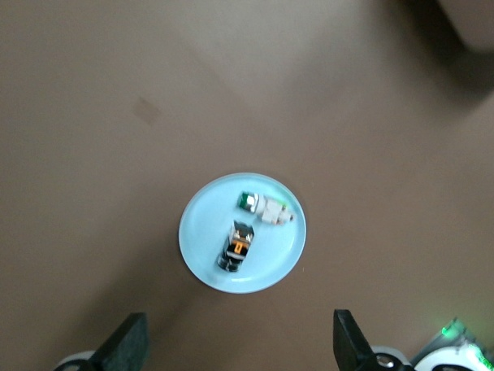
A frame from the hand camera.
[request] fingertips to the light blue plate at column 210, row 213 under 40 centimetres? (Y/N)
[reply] Y.
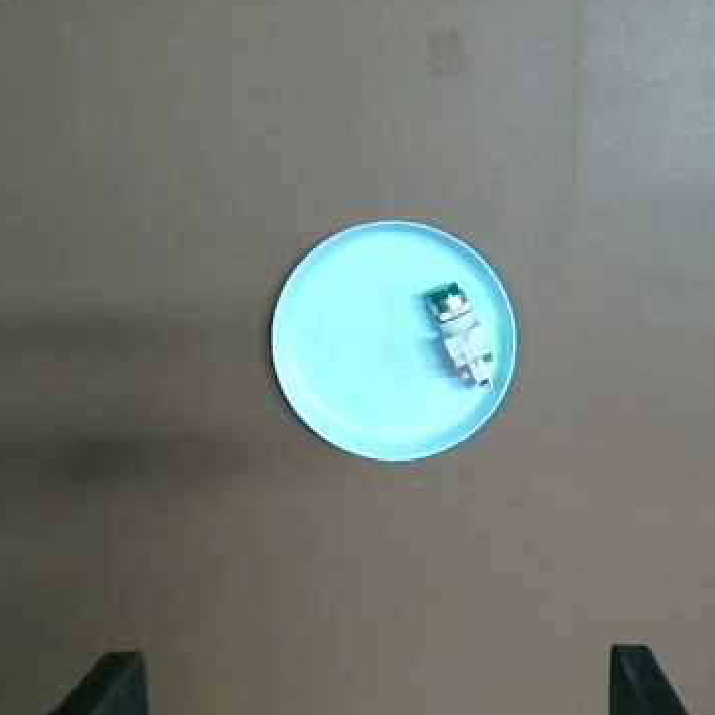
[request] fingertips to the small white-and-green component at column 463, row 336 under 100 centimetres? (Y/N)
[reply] Y.
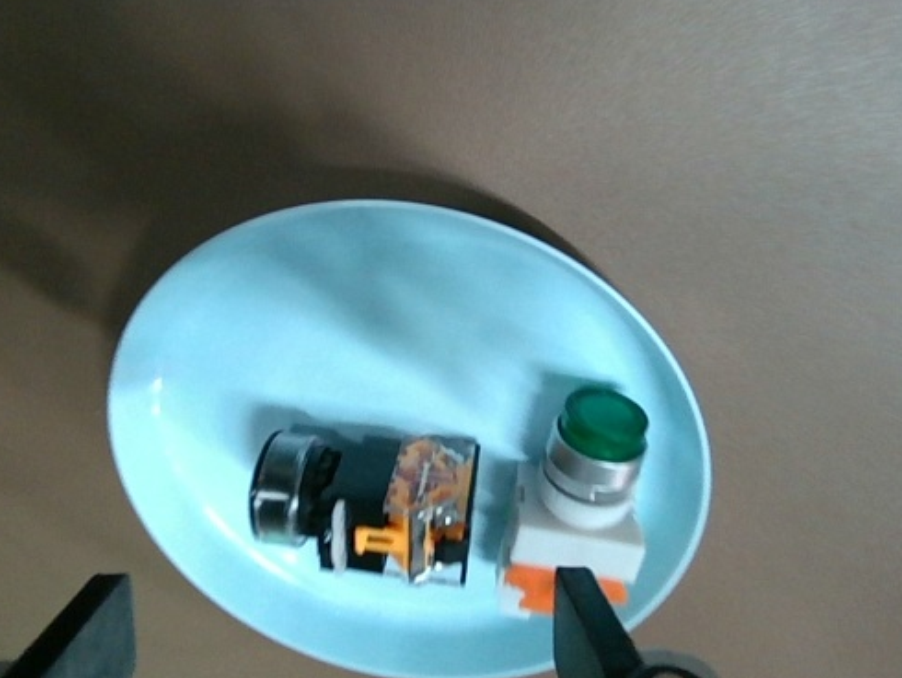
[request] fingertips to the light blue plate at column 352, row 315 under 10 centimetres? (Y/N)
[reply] Y.
